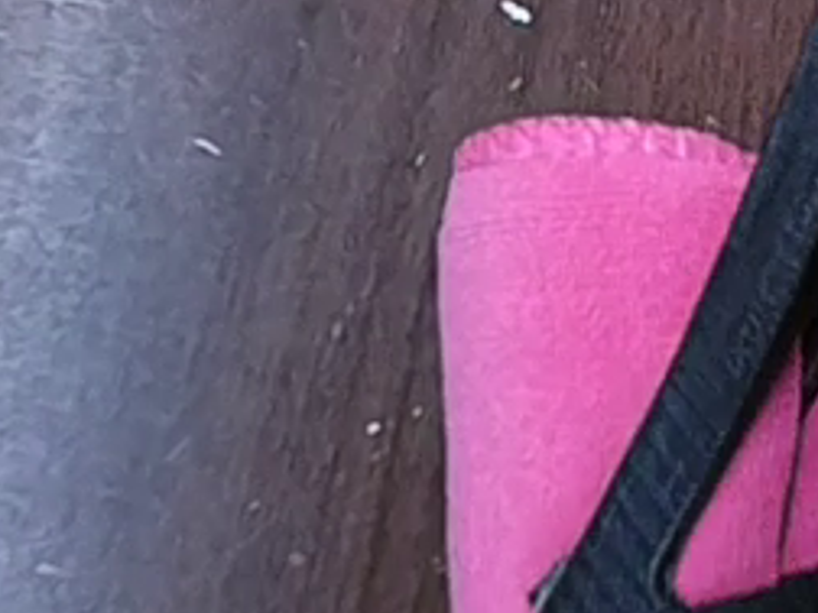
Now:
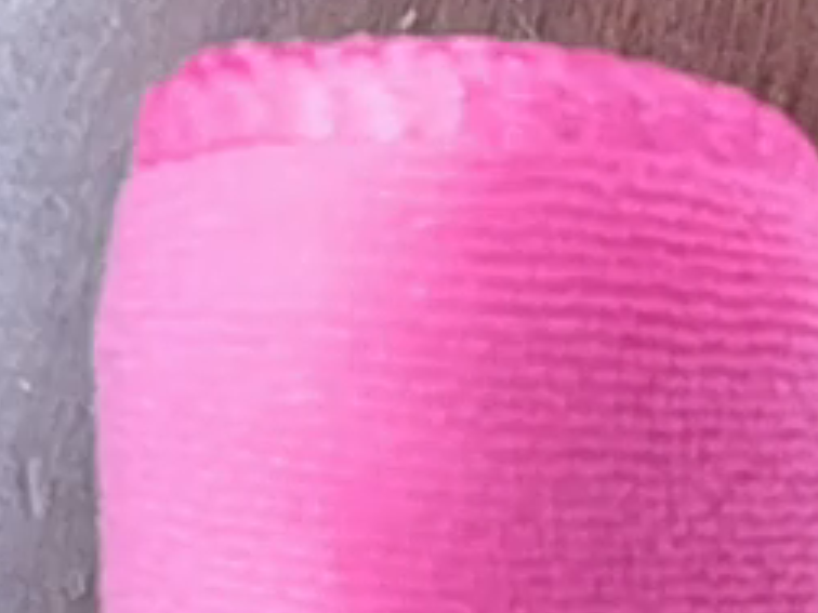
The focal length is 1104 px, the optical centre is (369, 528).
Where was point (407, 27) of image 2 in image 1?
[518, 90]
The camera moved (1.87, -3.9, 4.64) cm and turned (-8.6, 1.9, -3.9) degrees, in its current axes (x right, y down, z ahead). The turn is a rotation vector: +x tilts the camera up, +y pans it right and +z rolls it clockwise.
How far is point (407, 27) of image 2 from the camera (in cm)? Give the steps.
In image 1: (518, 90)
Lens distortion: too large to triangulate
Depth by eye ≈ 9.7 cm
